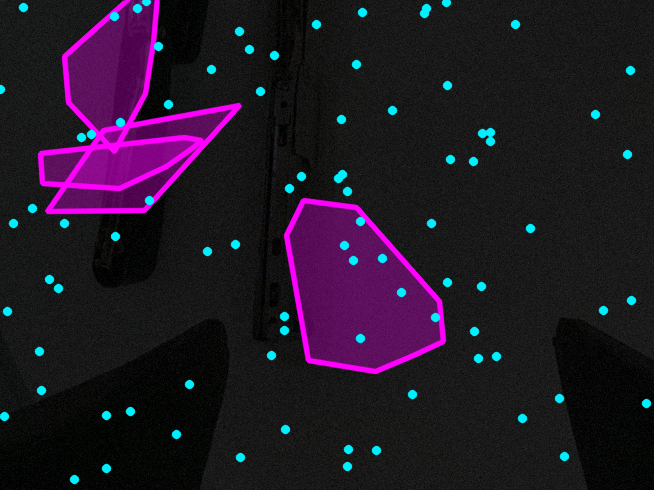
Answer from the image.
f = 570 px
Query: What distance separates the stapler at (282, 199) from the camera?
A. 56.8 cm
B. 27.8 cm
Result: B
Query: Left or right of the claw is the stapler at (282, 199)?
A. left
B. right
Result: A
